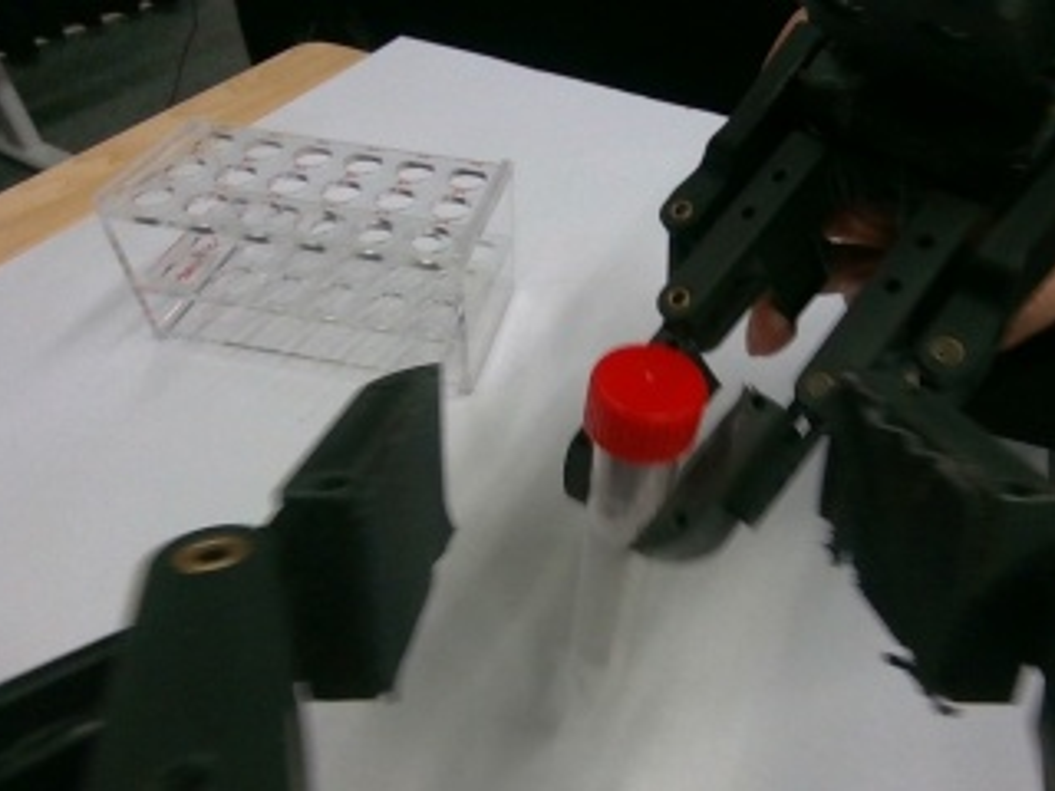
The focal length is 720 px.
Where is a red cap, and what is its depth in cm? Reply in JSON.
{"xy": [651, 393], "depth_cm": 12.3}
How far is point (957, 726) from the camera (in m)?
0.231
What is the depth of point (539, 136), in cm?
48.6
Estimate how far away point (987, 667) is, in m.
0.074
